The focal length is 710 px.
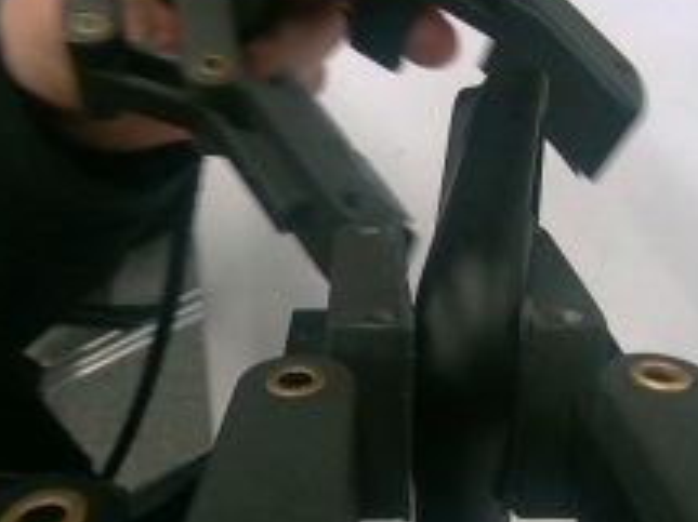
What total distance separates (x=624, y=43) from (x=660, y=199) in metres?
0.12

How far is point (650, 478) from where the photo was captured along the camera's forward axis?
5.9 cm

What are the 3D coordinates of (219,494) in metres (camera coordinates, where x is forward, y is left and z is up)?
(0.058, 0.011, -0.019)

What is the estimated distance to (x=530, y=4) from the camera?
0.501ft

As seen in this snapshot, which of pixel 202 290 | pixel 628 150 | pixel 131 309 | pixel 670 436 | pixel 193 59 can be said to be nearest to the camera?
pixel 670 436

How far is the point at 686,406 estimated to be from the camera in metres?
0.07

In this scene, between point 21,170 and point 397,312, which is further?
point 21,170

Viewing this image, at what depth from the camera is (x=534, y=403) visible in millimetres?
78

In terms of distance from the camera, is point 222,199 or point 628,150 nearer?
point 628,150

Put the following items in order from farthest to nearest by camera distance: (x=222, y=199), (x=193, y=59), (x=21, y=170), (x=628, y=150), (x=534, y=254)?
(x=222, y=199)
(x=628, y=150)
(x=21, y=170)
(x=193, y=59)
(x=534, y=254)

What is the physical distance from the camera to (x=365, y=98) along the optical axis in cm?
45.0

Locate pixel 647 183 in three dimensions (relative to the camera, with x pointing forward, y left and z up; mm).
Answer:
(309, -134, 35)

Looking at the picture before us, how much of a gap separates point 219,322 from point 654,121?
238 millimetres

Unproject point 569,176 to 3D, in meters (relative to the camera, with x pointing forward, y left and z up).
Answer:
(0.333, -0.106, 0.040)

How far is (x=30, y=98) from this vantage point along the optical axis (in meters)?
0.23

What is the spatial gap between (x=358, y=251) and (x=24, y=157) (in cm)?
17.1

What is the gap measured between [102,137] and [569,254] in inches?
7.54

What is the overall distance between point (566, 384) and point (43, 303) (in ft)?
0.81

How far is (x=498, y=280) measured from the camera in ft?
0.27

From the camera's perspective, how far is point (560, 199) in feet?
1.07

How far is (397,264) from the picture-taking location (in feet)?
0.30

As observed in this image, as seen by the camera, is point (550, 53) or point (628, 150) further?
point (628, 150)

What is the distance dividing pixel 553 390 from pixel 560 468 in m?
0.01
